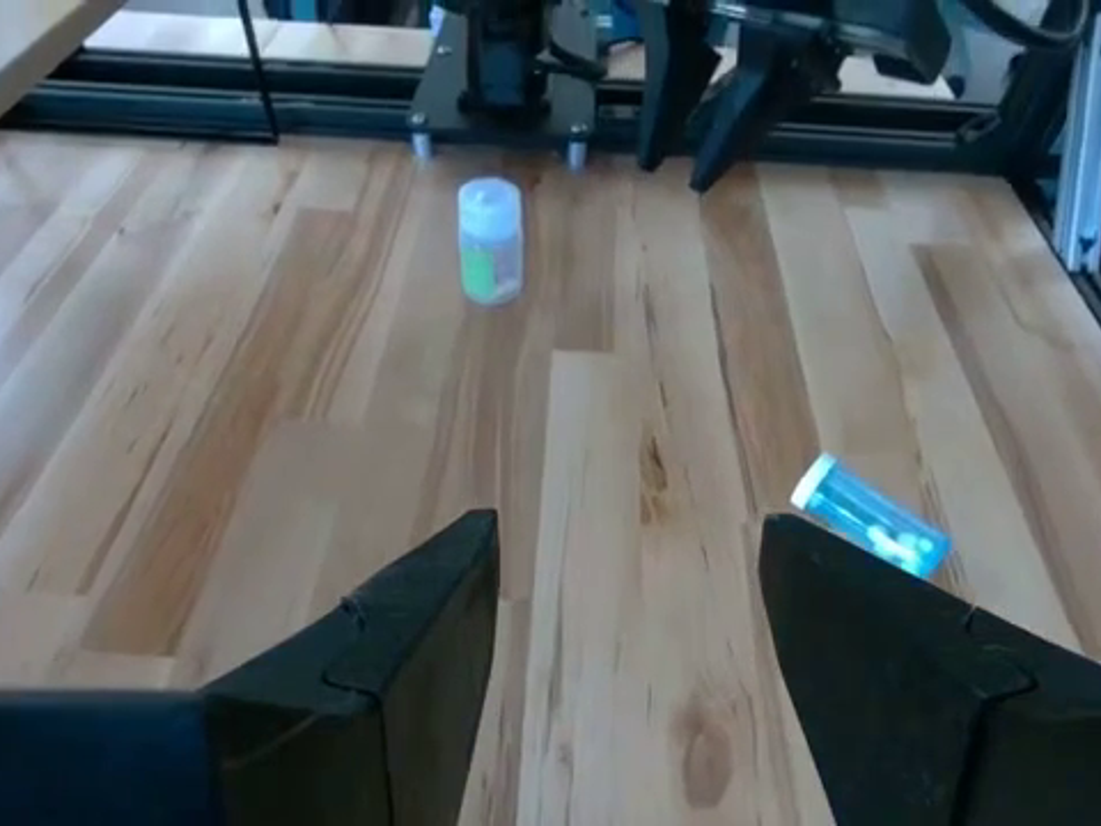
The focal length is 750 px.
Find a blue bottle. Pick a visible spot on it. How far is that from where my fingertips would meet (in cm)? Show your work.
Where the fingertips would meet: pixel (644, 549), depth ≈ 11.0 cm
Blue bottle: pixel (870, 519), depth ≈ 31.0 cm
Ahead = object depth - fingertip depth = 31.0 - 11.0 = 20.0 cm
Right of the fingertips ≈ 11.3 cm
Down from the fingertips ≈ 2.3 cm
Total distance = sqrt(ahead^2 + right^2 + down^2) = sqrt(20.0^2 + 11.3^2 + 2.3^2) = 23.1 cm
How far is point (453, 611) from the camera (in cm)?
7.5
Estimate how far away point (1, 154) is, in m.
0.483
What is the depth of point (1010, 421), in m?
0.368
